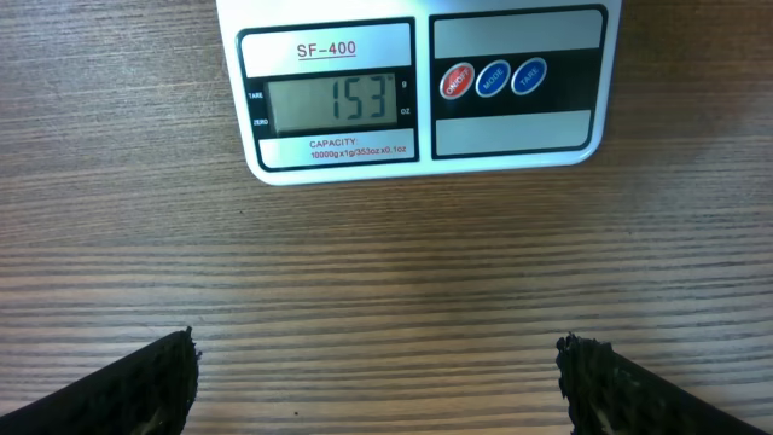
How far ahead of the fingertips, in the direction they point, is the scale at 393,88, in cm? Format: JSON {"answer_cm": 9.2}
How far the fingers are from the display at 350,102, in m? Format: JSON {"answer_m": 0.102}
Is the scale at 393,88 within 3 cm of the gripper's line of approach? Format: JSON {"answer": false}
